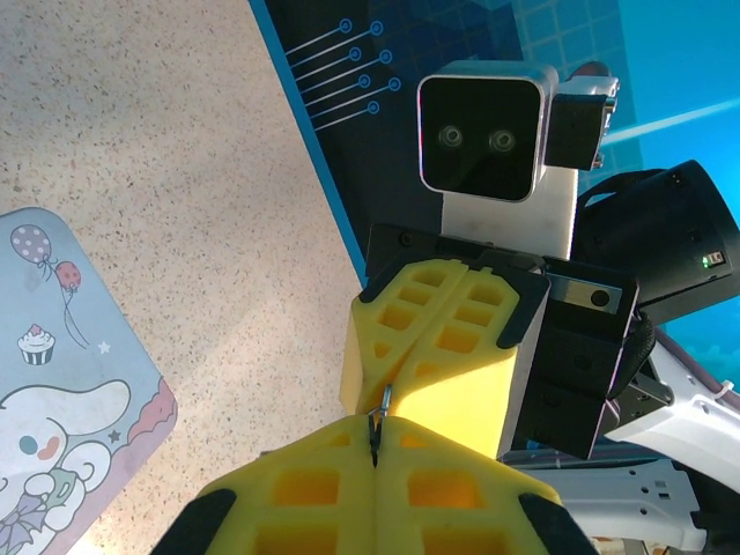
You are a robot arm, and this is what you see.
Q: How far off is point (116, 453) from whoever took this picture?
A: 8.2 in
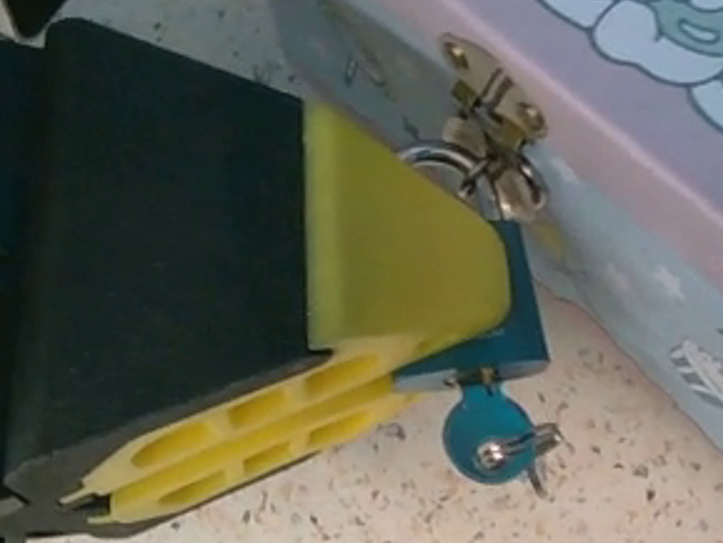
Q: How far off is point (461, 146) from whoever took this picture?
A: 6.5 in
